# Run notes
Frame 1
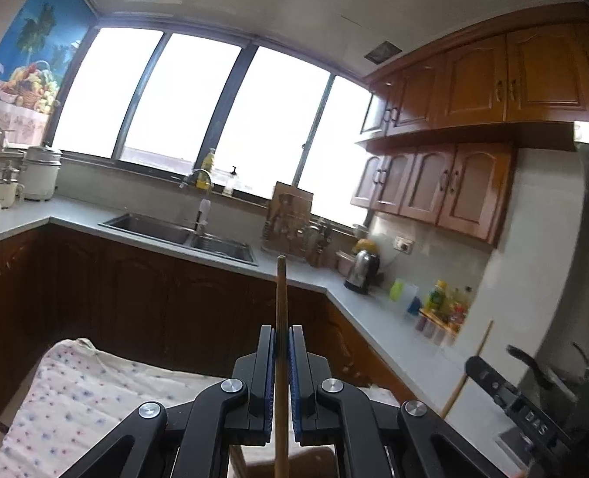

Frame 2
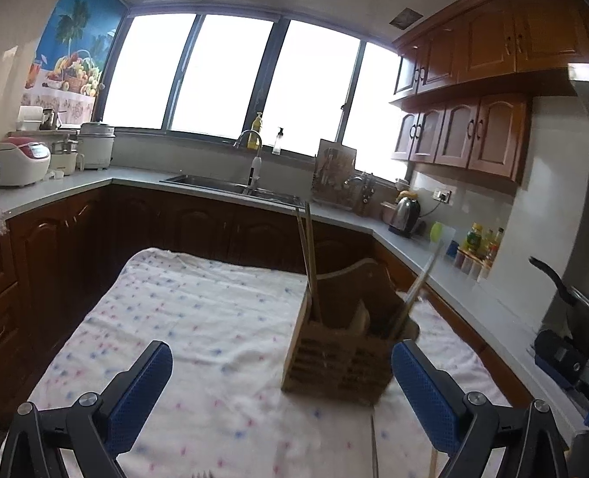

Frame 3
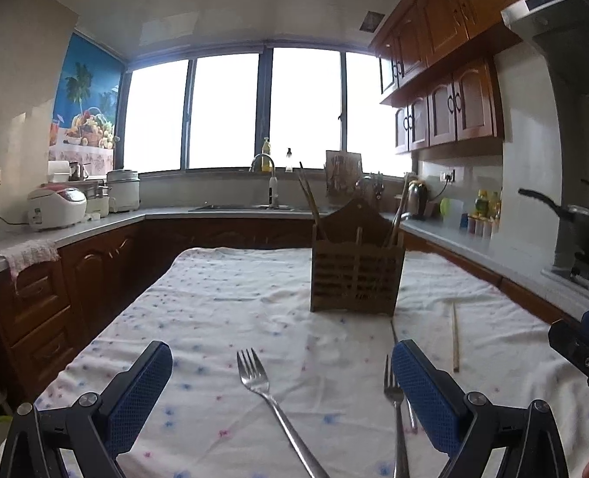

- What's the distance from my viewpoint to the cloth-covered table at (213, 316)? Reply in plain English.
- In camera coordinates, the cloth-covered table at (213, 316) has a depth of 0.38 m.
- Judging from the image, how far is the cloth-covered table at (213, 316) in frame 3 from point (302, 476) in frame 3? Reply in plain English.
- As the crow flies, the cloth-covered table at (213, 316) in frame 3 to point (302, 476) in frame 3 is 0.28 m.
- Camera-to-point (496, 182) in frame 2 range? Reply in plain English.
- Measured from the camera, point (496, 182) in frame 2 is 0.99 m away.
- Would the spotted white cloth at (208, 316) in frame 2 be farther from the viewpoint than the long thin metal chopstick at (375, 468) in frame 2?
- Yes.
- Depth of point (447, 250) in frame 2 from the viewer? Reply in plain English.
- The camera sees point (447, 250) in frame 2 at a depth of 1.29 m.
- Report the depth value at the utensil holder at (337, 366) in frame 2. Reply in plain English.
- The utensil holder at (337, 366) in frame 2 lies at roughly 0.30 m from the camera.
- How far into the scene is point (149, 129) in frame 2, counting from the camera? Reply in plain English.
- The picture puts point (149, 129) in frame 2 at a depth of 1.70 m.
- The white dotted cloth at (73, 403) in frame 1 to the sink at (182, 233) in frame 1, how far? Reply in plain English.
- The distance separating the white dotted cloth at (73, 403) in frame 1 and the sink at (182, 233) in frame 1 is roughly 1.25 m.
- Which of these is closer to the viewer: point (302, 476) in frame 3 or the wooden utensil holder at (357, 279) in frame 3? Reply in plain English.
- Looking at point (302, 476) in frame 3 and the wooden utensil holder at (357, 279) in frame 3, the camera sits closer to point (302, 476) in frame 3.
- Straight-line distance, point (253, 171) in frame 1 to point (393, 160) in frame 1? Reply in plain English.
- A string stretched from point (253, 171) in frame 1 to point (393, 160) in frame 1 would measure 0.94 m.
